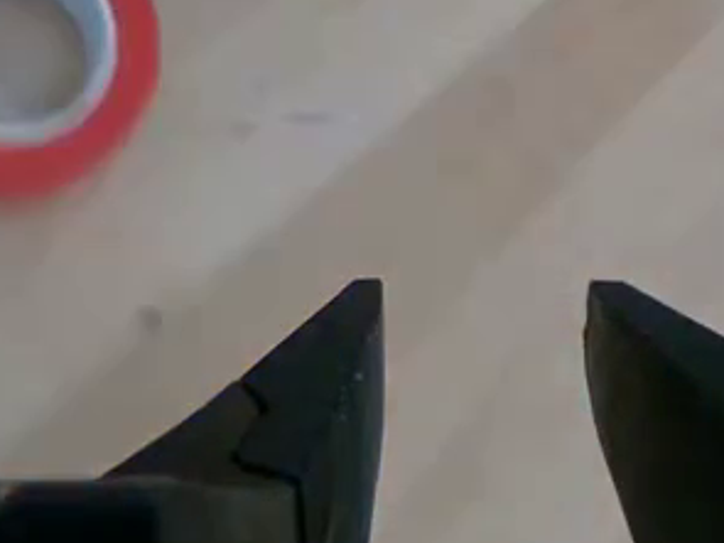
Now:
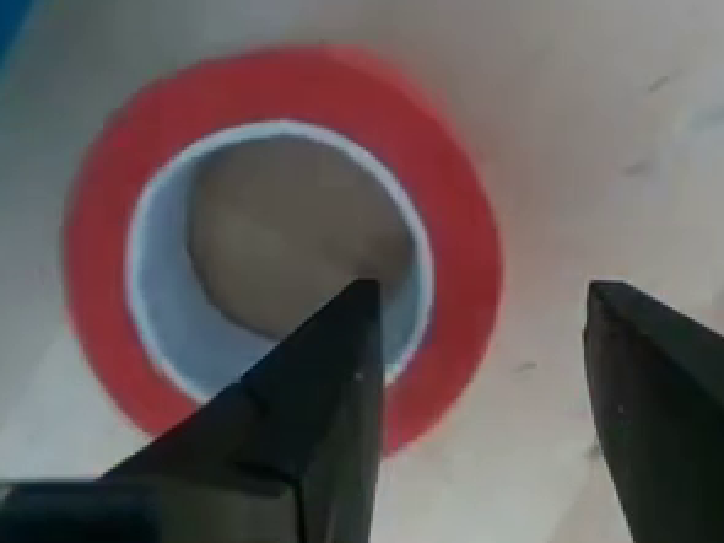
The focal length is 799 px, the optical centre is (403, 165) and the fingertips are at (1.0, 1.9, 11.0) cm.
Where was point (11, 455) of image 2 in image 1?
out of view
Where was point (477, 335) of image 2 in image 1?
[112, 140]
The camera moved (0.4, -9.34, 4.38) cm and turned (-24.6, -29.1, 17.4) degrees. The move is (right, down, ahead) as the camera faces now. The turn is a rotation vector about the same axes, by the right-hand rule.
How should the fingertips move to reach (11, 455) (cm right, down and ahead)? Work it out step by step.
Same point in image 1: out of view, so can't triangulate
Estimated depth ≈ 13.9 cm
Right of the camera = (x − centre x) × depth / focal length = (11 − 403) × 13.9 / 799 = -6.8 cm
Down from the camera = (y − centre y) × depth / focal length = (455 − 165) × 13.9 / 799 = 5.0 cm
Offset = (right, down, depth) − fingertips = (-6.8, 5.0, 13.9) − (1.0, 1.9, 11.0) = (-7.8, 3.1, 2.9) cm
If I closed now, would that point be between the fingertips? no
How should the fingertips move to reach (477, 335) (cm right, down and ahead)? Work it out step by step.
Same point in image 1: (112, 140)
Lens distortion: small
Corrected for the turn = (112, 140) rotated by (24.6, 29.1, -17.4) degrees = (474, -189)
Parallax in y = -189 − 335 = -524 px
Pixels from centre = -189 − 165 = -354 px
Depth = (focal length × move down − pixels from centre × move ahead) / parallax = (799 × (-9.34) − (-354) × 4.38) / (-524) = (-7462.66 − (-1550.52)) / (-524) = -5912.14 / (-524) = 11.3 cm
Right of the camera = (x − centre x) × depth / focal length = (477 − 403) × 11.3 / 799 = 1.0 cm
Down from the camera = (y − centre y) × depth / focal length = (335 − 165) × 11.3 / 799 = 2.4 cm
Offset = (right, down, depth) − fingertips = (1.0, 2.4, 11.3) − (1.0, 1.9, 11.0) = (0.0, 0.5, 0.3) cm
If I closed now, would that point be between the fingertips? yes
